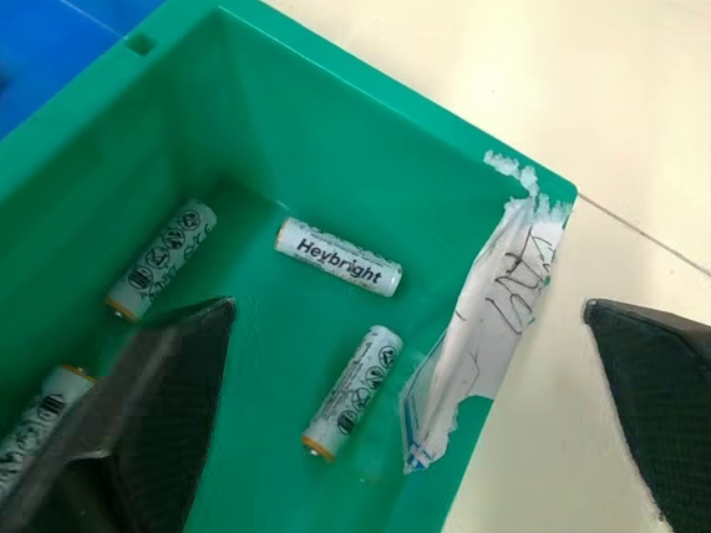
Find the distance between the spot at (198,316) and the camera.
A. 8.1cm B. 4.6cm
A
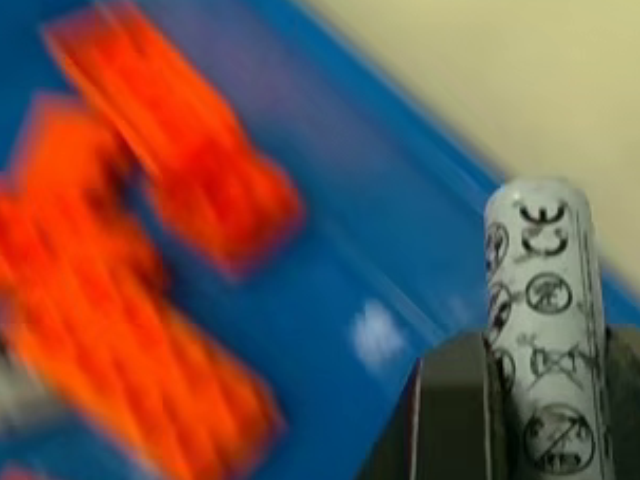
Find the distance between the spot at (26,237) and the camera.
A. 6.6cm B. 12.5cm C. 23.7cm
C
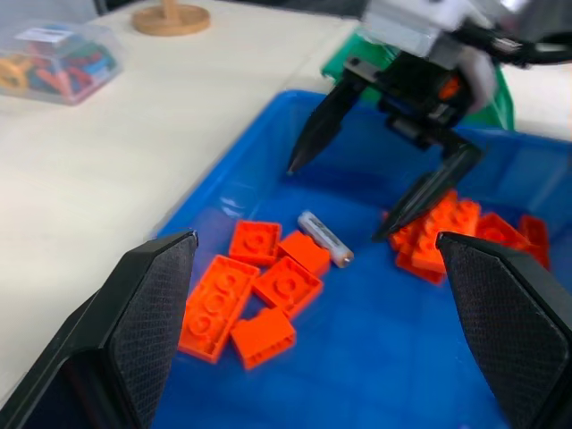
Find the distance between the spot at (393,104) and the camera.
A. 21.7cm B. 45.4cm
A
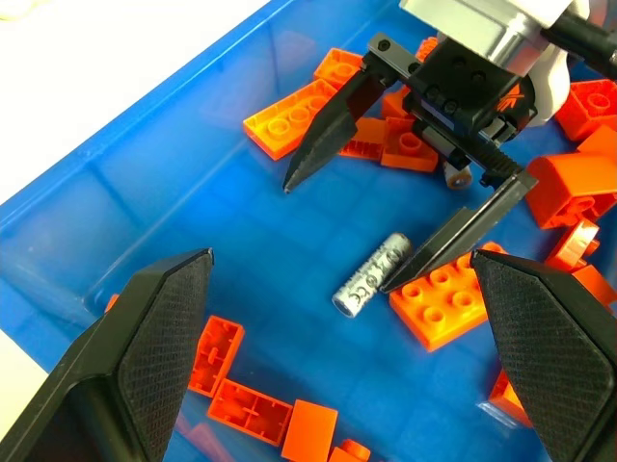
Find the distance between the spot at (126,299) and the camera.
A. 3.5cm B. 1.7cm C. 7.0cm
C
